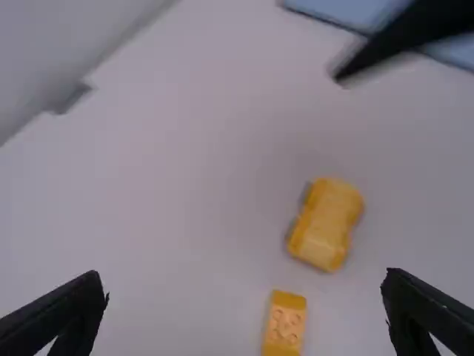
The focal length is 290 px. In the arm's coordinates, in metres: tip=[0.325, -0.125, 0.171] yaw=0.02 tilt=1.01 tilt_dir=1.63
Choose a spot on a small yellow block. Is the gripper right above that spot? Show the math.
Small yellow block: at (286, 314)
Going straight down, the gripper lands at: (260, 331)
Error right in the picture ≈ 0.025 m
Error up in the picture ≈ 0.012 m
Picture right, in the arm's axes = (cos(yaw), sin(yaw)) = (cos(0.02), sin(0.02)) = (1.000, 0.020)
Picture up, in the arm's axes = (-sin(yaw), cos(yaw)) = (-0.020, 1.000)
Move = error right * picture right + error up * picture up = 0.025 * (1.000, 0.020) + 0.012 * (-0.020, 1.000) = (0.025, 0.013) m
New position = tip + move = (0.325, -0.125) + (0.025, 0.013) = (0.350, -0.112) m
Length of the move = sqrt(0.025^2 + 0.013^2) = 0.028 m
Lined up (within 0.02 m)? 0.028 >= 0.02, so no
